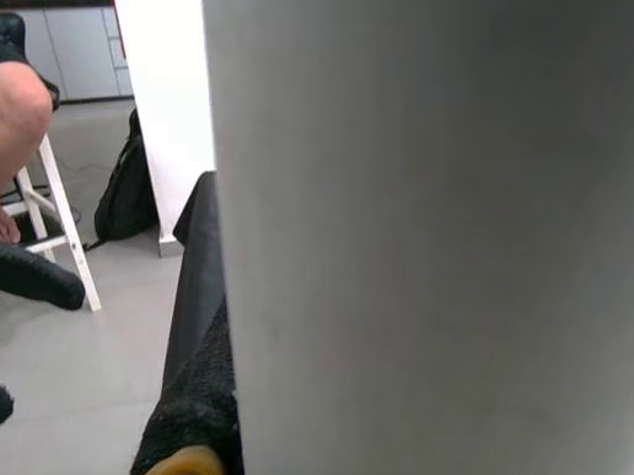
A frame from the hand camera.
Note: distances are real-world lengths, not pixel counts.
distance the spot at pixel (250, 184) to the spot at pixel (452, 435):
41 millimeters.
the spot at pixel (452, 435) depth value:
61 millimeters.
the spot at pixel (414, 98) camera range:
49 millimeters.
point-to-point distance the spot at pixel (305, 69)–the spot at pixel (505, 458):
53 millimeters.
d(the spot at pixel (426, 142), the spot at pixel (414, 98)):
5 millimeters.
depth to the spot at pixel (418, 438):
62 millimeters.
the spot at pixel (505, 458) z-depth:
61 millimeters.
